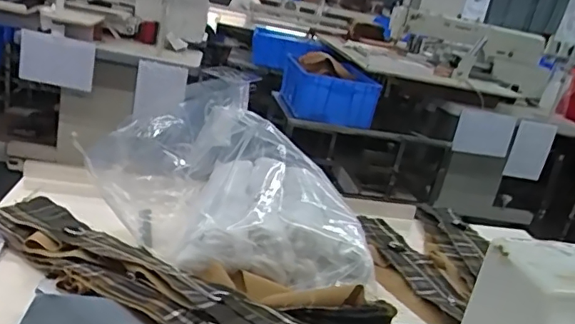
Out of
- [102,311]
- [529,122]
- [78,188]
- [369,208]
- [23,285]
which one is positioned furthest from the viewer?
[529,122]

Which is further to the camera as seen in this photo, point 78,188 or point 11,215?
point 78,188

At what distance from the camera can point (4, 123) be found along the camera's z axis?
99.35 inches

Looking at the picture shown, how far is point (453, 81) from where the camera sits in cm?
247.5

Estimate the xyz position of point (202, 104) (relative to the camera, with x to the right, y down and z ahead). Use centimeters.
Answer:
(-10.9, -7.4, 68.3)

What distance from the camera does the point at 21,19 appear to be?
81.31 inches

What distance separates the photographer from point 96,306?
491mm

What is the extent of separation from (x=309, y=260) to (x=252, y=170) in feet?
0.625

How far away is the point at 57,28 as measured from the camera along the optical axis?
81.52 inches

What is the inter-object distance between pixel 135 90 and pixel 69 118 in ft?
1.065

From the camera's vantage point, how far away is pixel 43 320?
44.8 cm

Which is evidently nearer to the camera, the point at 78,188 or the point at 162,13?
the point at 78,188

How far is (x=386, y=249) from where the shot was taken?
734 mm

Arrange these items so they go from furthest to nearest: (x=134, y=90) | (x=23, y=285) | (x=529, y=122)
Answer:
1. (x=529, y=122)
2. (x=134, y=90)
3. (x=23, y=285)

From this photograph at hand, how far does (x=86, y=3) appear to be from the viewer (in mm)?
2334

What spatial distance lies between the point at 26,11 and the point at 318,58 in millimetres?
1225

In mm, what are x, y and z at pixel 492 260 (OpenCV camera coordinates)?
(65, 31, 169)

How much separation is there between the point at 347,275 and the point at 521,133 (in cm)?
228.4

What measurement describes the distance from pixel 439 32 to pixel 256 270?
2.475 m

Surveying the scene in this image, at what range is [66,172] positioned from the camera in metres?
0.760

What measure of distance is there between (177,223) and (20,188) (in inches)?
9.30

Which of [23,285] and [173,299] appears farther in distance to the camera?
[23,285]

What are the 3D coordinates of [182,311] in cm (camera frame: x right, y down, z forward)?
(-9.6, 13.7, 48.8)
